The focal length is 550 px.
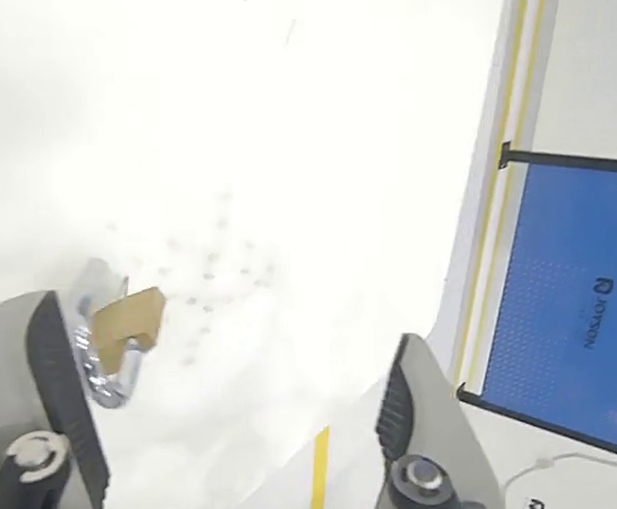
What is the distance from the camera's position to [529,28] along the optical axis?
2.84m

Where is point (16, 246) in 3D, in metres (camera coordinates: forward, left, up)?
(0.188, 0.105, 0.004)

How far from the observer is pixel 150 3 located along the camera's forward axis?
219 mm

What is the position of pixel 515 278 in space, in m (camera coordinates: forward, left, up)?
(3.085, -1.123, -0.136)

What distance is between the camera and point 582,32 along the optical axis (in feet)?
8.92

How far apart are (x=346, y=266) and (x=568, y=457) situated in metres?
3.30

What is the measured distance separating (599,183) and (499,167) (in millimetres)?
476

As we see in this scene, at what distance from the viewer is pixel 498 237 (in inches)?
122.13

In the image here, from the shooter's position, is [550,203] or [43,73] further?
[550,203]

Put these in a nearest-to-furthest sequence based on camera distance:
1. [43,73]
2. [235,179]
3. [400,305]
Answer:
[43,73] → [235,179] → [400,305]

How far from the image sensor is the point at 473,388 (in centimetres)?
335.2

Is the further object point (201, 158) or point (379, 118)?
point (379, 118)

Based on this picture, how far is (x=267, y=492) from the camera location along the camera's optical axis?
1.80 meters

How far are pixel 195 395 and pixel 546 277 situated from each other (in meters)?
2.99

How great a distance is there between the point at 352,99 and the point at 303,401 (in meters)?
0.22

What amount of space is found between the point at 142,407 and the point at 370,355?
11.46 inches

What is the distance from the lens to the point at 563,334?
2979 millimetres

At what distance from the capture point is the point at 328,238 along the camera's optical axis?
38.4 centimetres

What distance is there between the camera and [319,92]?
33.1 cm

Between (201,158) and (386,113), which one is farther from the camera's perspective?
(386,113)

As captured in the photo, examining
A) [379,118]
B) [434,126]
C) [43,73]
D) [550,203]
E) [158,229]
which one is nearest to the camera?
[43,73]

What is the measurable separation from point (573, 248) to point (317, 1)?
290.6 centimetres

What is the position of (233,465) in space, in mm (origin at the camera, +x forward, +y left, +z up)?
(352, 51, -143)
